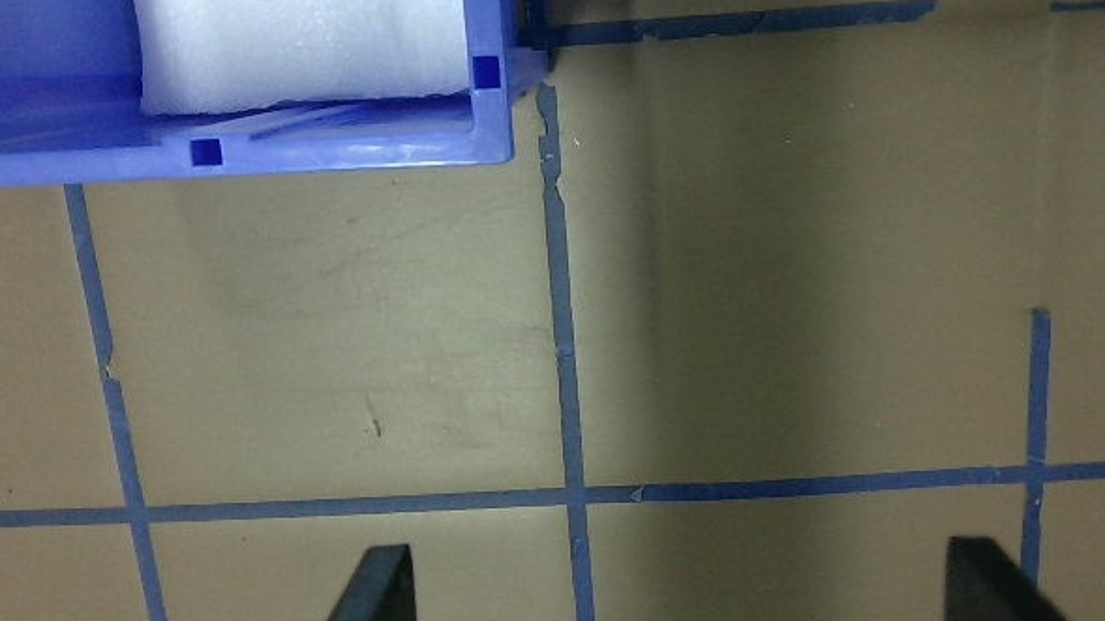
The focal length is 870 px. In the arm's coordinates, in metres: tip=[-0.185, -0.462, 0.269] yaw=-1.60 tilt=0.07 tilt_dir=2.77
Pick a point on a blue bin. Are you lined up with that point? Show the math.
Blue bin: at (72, 126)
Where the gripper would land: (647, 266)
Offset right in the picture: about -0.232 m
Offset up in the picture: about 0.078 m
Picture right, in the arm's axes = (cos(yaw), sin(yaw)) = (cos(-1.60), sin(-1.60)) = (-0.029, -1.000)
Picture up, in the arm's axes = (-sin(yaw), cos(yaw)) = (1.000, -0.029)
Move = offset right * picture right + offset up * picture up = -0.232 * (-0.029, -1.000) + 0.078 * (1.000, -0.029) = (0.085, 0.230) m
New position = tip + move = (-0.185, -0.462) + (0.085, 0.230) = (-0.100, -0.232) m
Distance to move = sqrt(0.085^2 + 0.230^2) = 0.245 m
Lined up (within 0.02 m)? 0.245 >= 0.02, so no
